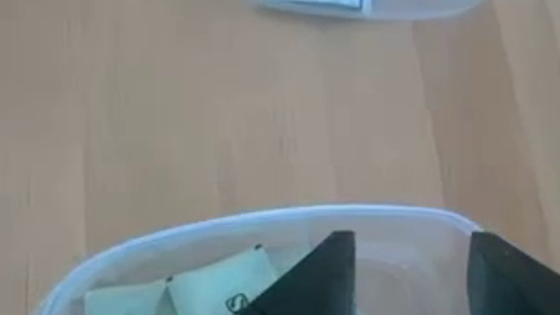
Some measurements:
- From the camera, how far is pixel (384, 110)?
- About 25.0cm.
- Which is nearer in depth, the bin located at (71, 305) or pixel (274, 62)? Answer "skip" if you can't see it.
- The bin located at (71, 305).
